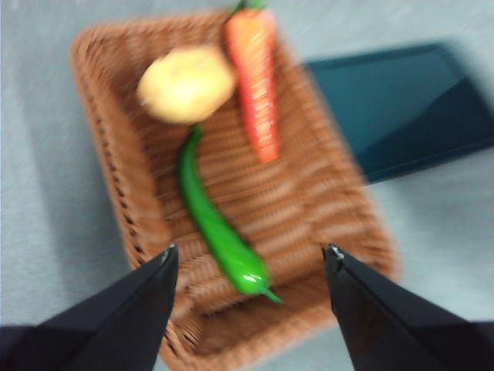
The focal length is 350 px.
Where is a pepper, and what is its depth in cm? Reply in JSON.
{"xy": [245, 270], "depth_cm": 27.2}
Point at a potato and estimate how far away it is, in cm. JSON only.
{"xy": [189, 83], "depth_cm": 30.0}
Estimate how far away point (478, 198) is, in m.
0.399
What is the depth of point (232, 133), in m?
0.353
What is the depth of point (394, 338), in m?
0.084
